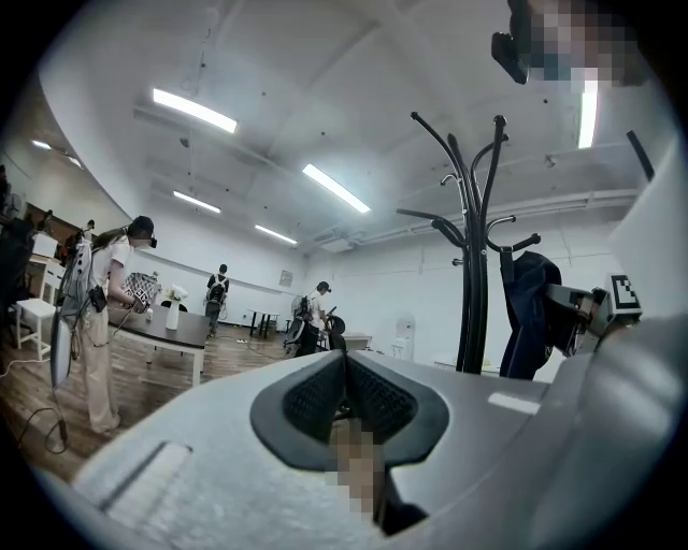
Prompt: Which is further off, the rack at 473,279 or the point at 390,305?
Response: point at 390,305

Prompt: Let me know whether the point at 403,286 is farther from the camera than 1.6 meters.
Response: Yes

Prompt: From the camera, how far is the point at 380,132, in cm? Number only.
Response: 201.6

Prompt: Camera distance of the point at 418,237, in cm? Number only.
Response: 321.4

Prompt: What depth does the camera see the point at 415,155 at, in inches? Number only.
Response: 90.0

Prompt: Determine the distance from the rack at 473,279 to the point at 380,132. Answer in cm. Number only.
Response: 279.6

